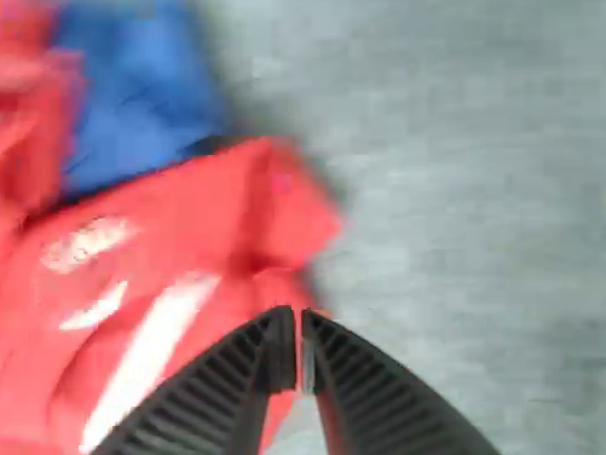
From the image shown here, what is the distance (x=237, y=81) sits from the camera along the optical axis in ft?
0.573

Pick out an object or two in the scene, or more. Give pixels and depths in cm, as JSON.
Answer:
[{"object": "red shirt", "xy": [185, 269], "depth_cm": 19.4}]

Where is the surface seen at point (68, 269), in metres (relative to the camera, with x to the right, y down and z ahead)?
(-0.079, 0.014, 0.188)

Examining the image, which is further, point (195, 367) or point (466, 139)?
point (466, 139)

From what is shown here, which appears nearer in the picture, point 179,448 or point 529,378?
point 179,448

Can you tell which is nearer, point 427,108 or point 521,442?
point 427,108

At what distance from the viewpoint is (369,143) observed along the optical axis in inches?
6.77

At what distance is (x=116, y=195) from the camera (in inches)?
7.22

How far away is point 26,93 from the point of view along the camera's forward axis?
0.168 m

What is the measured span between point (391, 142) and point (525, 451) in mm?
156

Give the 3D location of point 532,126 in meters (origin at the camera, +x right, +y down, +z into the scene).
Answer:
(0.070, -0.031, 0.167)

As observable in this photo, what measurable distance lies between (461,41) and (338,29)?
36 millimetres

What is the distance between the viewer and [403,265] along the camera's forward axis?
0.631 ft

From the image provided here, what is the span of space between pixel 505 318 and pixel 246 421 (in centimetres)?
13.5

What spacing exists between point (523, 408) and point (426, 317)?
0.064 metres

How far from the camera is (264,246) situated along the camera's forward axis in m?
0.194

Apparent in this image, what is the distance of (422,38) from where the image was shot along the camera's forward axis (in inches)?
6.29

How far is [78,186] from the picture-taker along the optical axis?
7.34 inches
